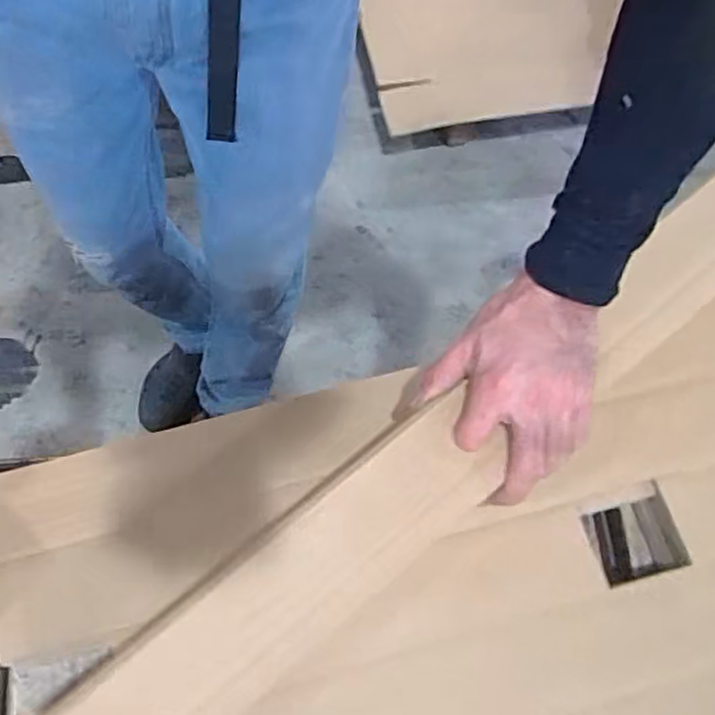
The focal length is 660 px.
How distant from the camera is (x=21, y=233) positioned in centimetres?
119.3

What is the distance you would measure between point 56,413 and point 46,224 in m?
0.376

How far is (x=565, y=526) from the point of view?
0.532 meters

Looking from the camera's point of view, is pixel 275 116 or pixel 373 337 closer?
pixel 275 116

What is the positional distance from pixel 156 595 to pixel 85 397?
0.758 m

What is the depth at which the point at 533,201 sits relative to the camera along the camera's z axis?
1329mm

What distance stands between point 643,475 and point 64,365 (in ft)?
3.175

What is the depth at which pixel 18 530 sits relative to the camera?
461 mm

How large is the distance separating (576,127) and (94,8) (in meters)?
1.078

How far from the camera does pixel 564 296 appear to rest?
0.464m

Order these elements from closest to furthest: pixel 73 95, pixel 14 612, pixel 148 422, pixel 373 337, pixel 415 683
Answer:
pixel 14 612, pixel 415 683, pixel 73 95, pixel 148 422, pixel 373 337

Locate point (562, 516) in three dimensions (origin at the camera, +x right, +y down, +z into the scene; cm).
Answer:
(15.6, 12.6, 53.2)

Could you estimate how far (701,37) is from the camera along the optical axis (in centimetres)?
39.1

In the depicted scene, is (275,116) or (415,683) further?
(275,116)

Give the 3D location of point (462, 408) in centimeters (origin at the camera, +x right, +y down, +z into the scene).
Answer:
(6.9, 3.7, 46.8)

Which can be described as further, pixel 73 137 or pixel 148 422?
pixel 148 422

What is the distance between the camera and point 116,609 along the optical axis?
1.474 feet

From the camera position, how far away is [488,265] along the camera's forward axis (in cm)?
131.9

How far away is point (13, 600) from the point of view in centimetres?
44.2

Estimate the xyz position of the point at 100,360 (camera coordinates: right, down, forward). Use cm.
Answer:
(-47.5, 0.9, 115.2)

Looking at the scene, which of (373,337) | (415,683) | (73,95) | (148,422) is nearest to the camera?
(415,683)

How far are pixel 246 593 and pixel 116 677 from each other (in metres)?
0.091

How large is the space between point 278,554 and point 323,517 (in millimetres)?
38
